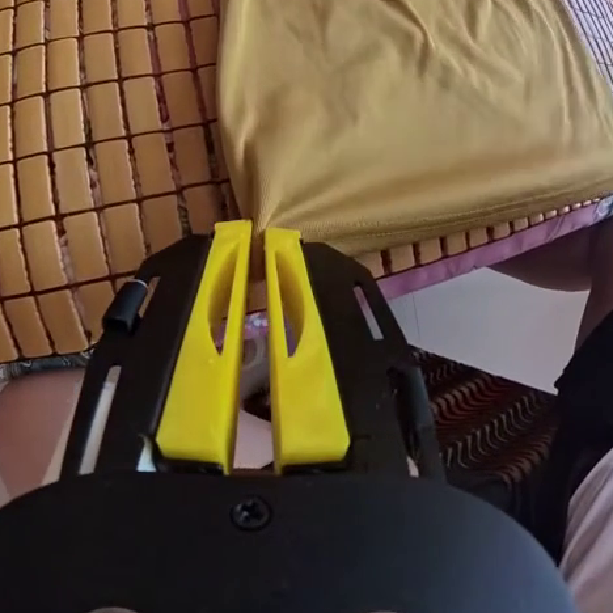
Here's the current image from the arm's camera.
What's the distance from my viewpoint to pixel (440,398)? Answer: 19.4 in
Quick one: pixel (320,439) or pixel (46,402), which is farther out from the camera? Answer: Pixel (46,402)
depth of pixel (177,165) Answer: 8.0 in
Let me know the depth of pixel (556,430). Answer: 14.2 in
